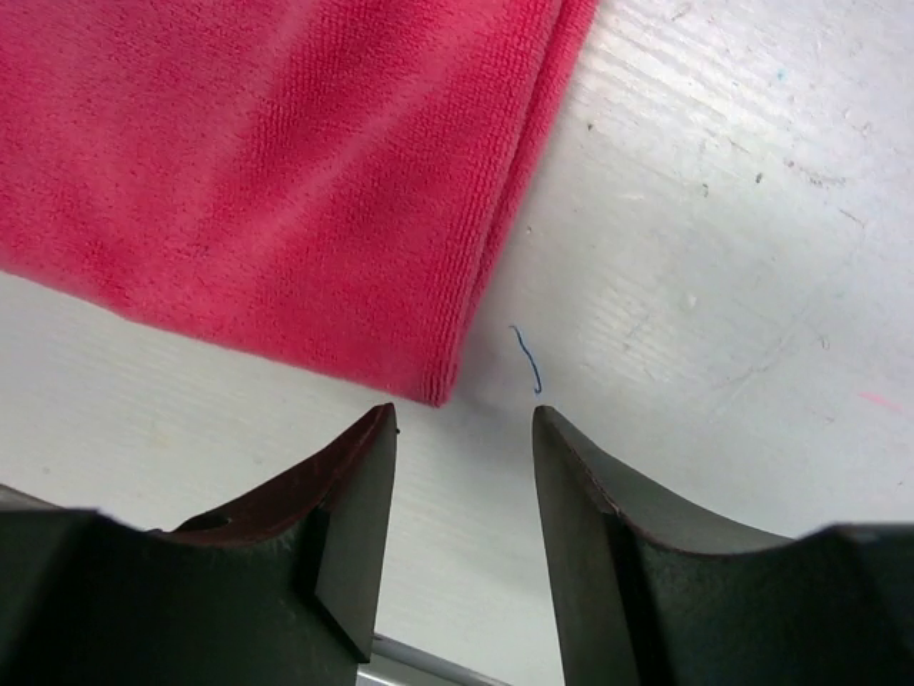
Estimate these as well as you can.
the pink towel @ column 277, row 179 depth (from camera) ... 144 mm
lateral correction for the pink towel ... Left by 48 mm
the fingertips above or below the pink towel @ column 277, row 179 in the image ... Below
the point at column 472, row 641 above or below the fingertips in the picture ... Below
